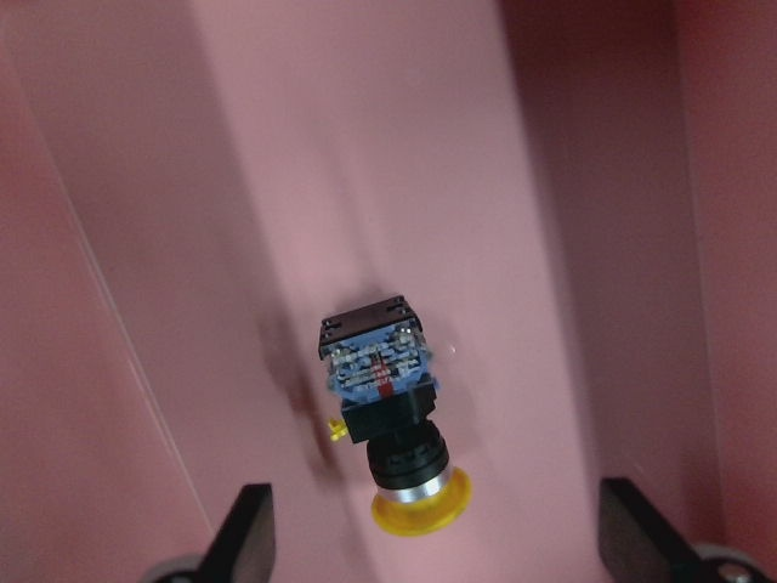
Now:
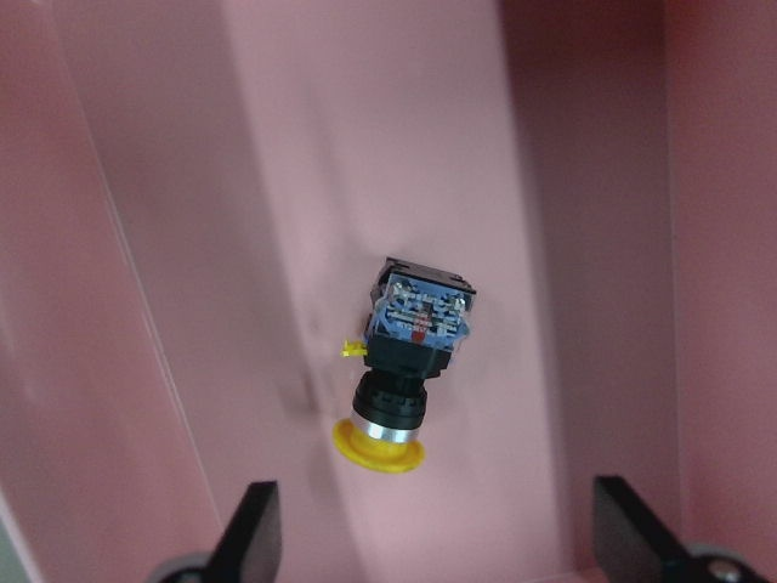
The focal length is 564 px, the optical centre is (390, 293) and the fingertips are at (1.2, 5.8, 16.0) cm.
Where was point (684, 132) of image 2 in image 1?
[701, 124]
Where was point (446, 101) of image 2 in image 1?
[451, 110]
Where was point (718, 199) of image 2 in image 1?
[744, 194]
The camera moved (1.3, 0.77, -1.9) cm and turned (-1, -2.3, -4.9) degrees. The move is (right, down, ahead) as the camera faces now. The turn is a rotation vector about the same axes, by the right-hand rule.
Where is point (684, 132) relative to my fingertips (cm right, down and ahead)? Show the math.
Match in image 1: (701, 124)
Lens distortion: small
Without the rotation = (701, 124) rotated by (1, 2.3, 4.9) degrees = (747, 138)
Disparity in x = 747 − 684 = 63 px
Pixels from centre = 747 − 390 = 357 px
Depth = (focal length × move right − pixels from centre × move ahead) ÷ disparity = (564 × 1.3 − 357 × (-1.9)) ÷ 63 = (733.2 − (-678.3)) ÷ 63 = 1411.5 ÷ 63 = 22.4 cm
Right of the camera = (x − centre x) × depth ÷ focal length = (684 − 390) × 22.4 ÷ 564 = 11.7 cm
Down from the camera = (y − centre y) × depth ÷ focal length = (132 − 293) × 22.4 ÷ 564 = -6.4 cm
From the fingertips = (right, down, depth) − fingertips = (11.7, -6.4, 22.4) − (1.2, 5.8, 16.0) = (10.5, -12.2, 6.4) cm
Would closing now pinch that exact spot? no
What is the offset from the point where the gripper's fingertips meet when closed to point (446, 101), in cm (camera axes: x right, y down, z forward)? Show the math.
Match in image 1: (451, 110)
Lens distortion: small
Without the rotation = (451, 110) rotated by (1, 2.3, 4.9) degrees = (490, 105)
Disparity in x = 490 − 446 = 44 px
Pixels from centre = 490 − 390 = 100 px
Depth = (focal length × move right − pixels from centre × move ahead) ÷ disparity = (564 × 1.3 − 100 × (-1.9)) ÷ 44 = (733.2 − (-190)) ÷ 44 = 923.2 ÷ 44 = 21.0 cm
Right of the camera = (x − centre x) × depth ÷ focal length = (446 − 390) × 21.0 ÷ 564 = 2.1 cm
Down from the camera = (y − centre y) × depth ÷ focal length = (101 − 293) × 21.0 ÷ 564 = -7.1 cm
From the fingertips = (right, down, depth) − fingertips = (2.1, -7.1, 21.0) − (1.2, 5.8, 16.0) = (0.9, -12.9, 5.0) cm
Would closing now pinch that exact spot? no
